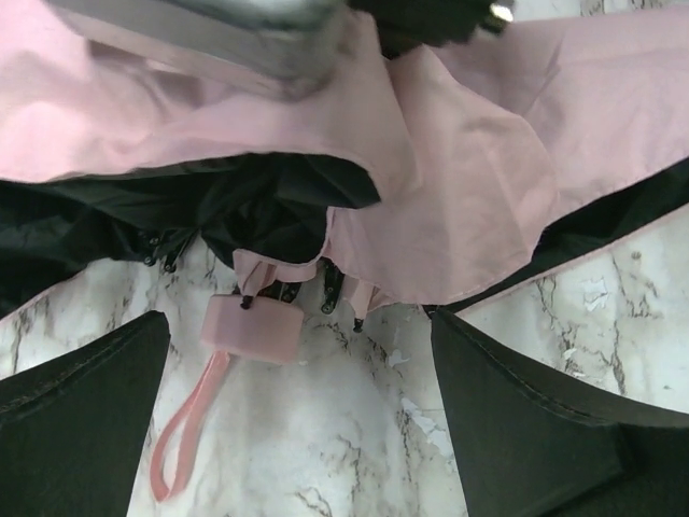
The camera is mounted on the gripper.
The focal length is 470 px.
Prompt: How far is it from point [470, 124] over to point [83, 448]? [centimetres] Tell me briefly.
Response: The estimated distance from point [83, 448] to point [470, 124] is 10.1 cm.

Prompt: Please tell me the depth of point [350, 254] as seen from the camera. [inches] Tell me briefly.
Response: Seen from the camera, point [350, 254] lies at a depth of 4.9 in.

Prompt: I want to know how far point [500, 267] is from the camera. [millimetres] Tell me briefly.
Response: Point [500, 267] appears at a camera distance of 102 mm.

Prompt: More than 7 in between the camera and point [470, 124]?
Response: No

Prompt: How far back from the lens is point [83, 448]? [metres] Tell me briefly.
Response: The camera is separated from point [83, 448] by 0.092 m.

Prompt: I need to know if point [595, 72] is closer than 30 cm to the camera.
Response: Yes

